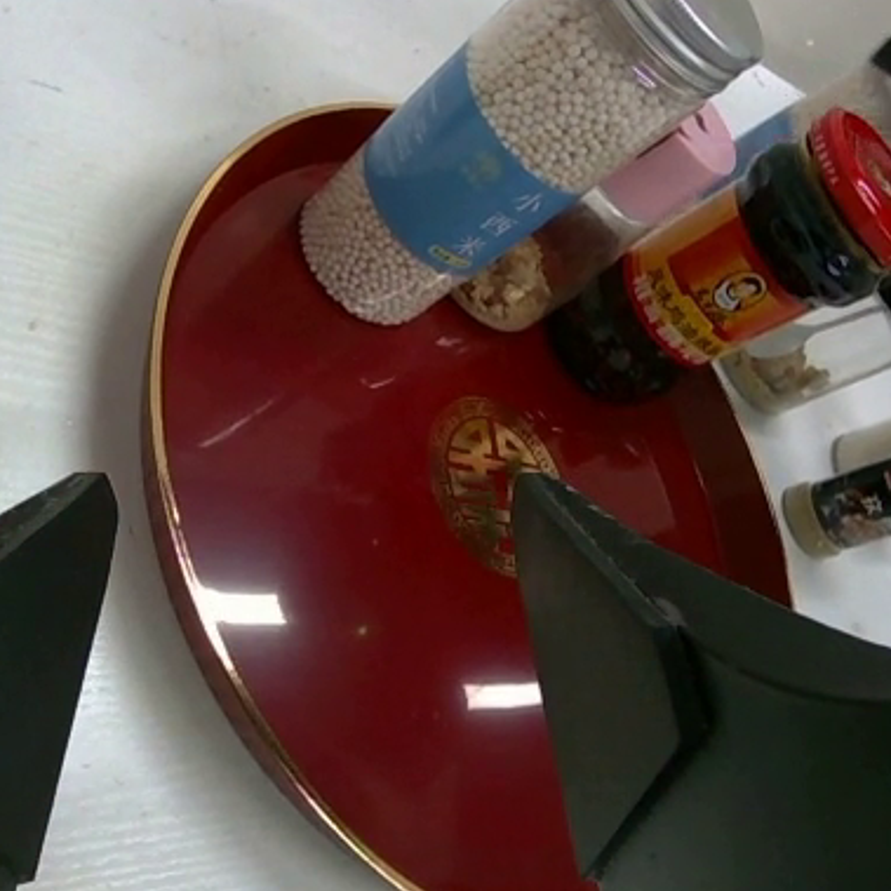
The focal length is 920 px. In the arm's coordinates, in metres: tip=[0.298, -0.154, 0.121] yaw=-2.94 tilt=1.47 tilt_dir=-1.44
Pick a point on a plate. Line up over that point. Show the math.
Plate: pixel (337, 454)
Spot straight below the gripper: (58, 650)
Error right in the picture ≈ 0.080 m
Error up in the picture ≈ 0.078 m
Picture right, in the arm's axes = (cos(yaw), sin(yaw)) = (cos(-2.94), sin(-2.94)) = (-0.980, -0.200)
Picture up, in the arm's axes = (-sin(yaw), cos(yaw)) = (0.200, -0.980)
Move = error right · picture right + error up · picture up = 0.080 · (-0.980, -0.200) + 0.078 · (0.200, -0.980) = (-0.063, -0.092) m
Goal = tip + move = (0.298, -0.154) + (-0.063, -0.092) = (0.235, -0.246) m
Distance to move = √((-0.063)² + (-0.092)²) = 0.112 m
Lined up before the move (within 0.02 m)? 0.112 ≥ 0.02, so no
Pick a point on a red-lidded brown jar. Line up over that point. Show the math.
Red-lidded brown jar: pixel (828, 215)
Spot straight below the gripper: (58, 650)
Error right in the picture ≈ 0.195 m
Error up in the picture ≈ 0.152 m
Picture right, in the arm's axes = (cos(yaw), sin(yaw)) = (cos(-2.94), sin(-2.94)) = (-0.980, -0.200)
Picture up, in the arm's axes = (-sin(yaw), cos(yaw)) = (0.200, -0.980)
Move = error right · picture right + error up · picture up = 0.195 · (-0.980, -0.200) + 0.152 · (0.200, -0.980) = (-0.161, -0.188) m
Goal = tip + move = (0.298, -0.154) + (-0.161, -0.188) = (0.137, -0.342) m
Distance to move = √((-0.161)² + (-0.188)²) = 0.248 m
Lined up before the move (within 0.02 m)? 0.248 ≥ 0.02, so no
